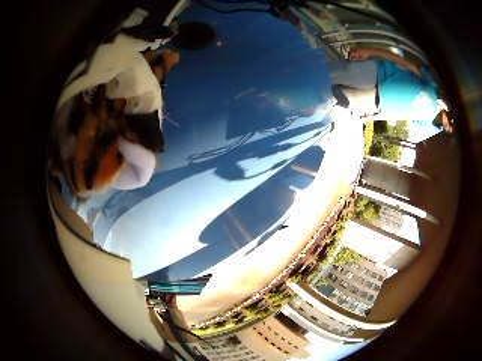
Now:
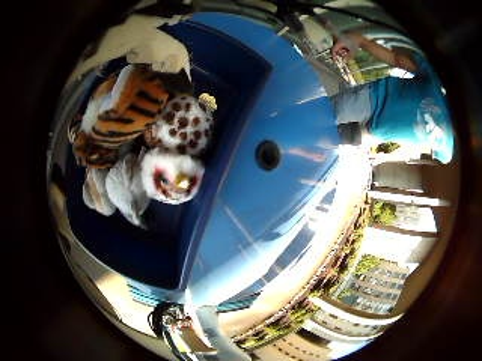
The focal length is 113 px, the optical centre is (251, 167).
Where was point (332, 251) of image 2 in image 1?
[312, 239]
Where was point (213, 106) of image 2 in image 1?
out of view
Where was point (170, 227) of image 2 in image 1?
out of view
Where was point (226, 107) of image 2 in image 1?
out of view
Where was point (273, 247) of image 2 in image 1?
[194, 203]
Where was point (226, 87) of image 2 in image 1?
out of view
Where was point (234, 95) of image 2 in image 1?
out of view
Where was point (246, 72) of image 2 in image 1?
out of view
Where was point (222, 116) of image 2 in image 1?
out of view
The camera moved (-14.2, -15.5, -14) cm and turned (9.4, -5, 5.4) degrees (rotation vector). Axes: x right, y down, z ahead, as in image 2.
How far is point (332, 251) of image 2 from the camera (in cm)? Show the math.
In image 1: (312, 239)
Lens distortion: too large to triangulate
Estimated depth ≈ 265.6 cm
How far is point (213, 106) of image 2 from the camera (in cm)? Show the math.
In image 1: out of view, so can't triangulate
Estimated depth ≈ 13.7 cm
